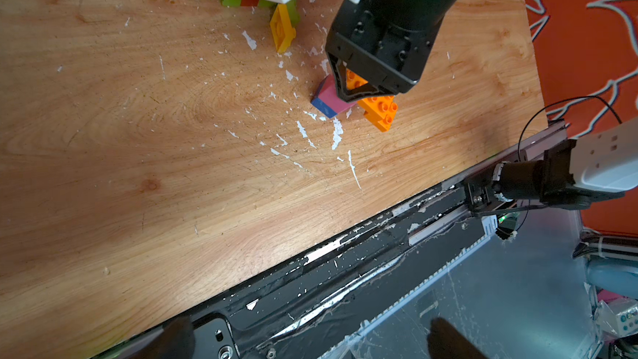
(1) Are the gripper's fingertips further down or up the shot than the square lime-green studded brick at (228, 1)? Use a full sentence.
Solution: In the shot, the gripper's fingertips appear further down.
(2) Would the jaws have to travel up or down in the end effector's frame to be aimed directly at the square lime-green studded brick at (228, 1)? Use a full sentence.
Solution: In the gripper's frame, the vertical direction toward the square lime-green studded brick at (228, 1) is up.
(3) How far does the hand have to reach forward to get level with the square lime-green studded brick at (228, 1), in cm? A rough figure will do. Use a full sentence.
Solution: The forward distance from the fingertips along the gripper's axis to the square lime-green studded brick at (228, 1) is 25 centimetres.
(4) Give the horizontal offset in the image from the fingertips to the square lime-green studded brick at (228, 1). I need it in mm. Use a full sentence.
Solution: Measured sideways from the fingers, the position of the square lime-green studded brick at (228, 1) is 82 millimetres left.
